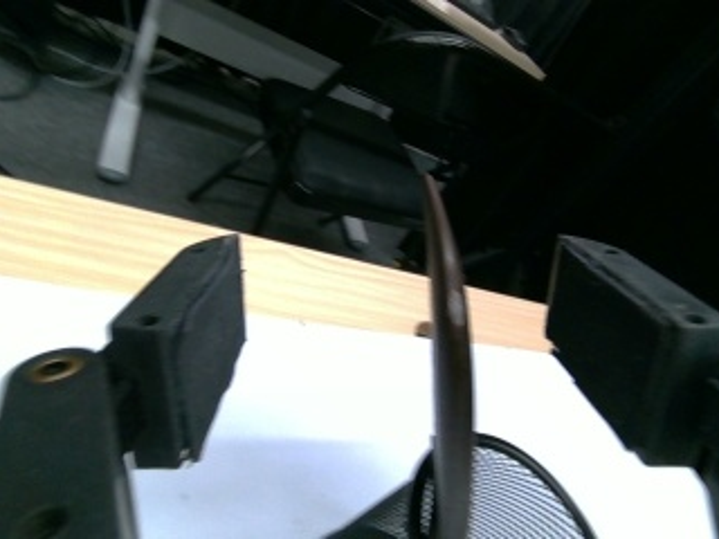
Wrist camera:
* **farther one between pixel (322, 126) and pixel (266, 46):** pixel (266, 46)
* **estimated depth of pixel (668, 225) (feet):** 3.8
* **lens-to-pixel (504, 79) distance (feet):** 2.7
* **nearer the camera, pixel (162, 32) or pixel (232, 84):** pixel (162, 32)
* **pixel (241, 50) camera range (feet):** 4.7
